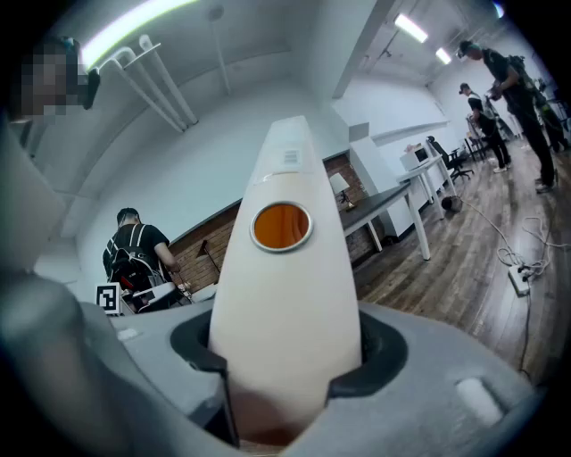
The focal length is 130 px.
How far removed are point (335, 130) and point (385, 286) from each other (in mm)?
1987

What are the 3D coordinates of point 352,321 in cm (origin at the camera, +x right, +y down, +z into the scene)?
(3.6, 5.0, 5.9)

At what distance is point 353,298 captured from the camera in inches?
2.64

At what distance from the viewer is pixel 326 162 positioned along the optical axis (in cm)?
167.9

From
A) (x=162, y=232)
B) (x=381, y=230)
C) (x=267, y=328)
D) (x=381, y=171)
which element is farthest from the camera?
(x=381, y=230)

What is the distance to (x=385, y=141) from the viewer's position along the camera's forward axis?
1.782 meters

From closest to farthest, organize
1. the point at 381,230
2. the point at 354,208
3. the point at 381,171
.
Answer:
1. the point at 354,208
2. the point at 381,171
3. the point at 381,230

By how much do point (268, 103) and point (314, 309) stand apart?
233.9cm

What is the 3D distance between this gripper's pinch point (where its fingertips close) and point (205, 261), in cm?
175.0

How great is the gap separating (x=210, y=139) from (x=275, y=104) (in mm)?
1032

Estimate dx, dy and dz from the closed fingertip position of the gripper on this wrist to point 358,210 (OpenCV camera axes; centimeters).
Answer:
(61.8, -20.8, 94.8)

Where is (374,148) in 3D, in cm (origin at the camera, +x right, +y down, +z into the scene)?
(124.3, -112.5, 153.4)

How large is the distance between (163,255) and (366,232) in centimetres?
216.0

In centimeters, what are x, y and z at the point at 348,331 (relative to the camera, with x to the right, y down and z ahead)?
(3.2, 5.3, 5.6)

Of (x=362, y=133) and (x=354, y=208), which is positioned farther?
(x=362, y=133)

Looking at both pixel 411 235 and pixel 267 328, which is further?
pixel 411 235

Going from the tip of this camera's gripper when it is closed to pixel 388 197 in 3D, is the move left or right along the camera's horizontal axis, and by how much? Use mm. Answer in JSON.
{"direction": "right", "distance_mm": 781}

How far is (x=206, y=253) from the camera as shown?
134.6 cm

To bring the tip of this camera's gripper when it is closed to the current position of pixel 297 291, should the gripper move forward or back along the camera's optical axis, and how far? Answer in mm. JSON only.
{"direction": "back", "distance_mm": 36}

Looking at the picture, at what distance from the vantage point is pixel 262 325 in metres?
0.062

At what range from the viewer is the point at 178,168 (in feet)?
4.559

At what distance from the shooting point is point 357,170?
5.469ft

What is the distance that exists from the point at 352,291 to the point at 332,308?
16 mm

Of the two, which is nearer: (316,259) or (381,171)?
(316,259)

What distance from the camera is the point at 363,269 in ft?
5.040

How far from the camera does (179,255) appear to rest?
58.22 inches

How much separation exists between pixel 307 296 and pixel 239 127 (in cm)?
204.7
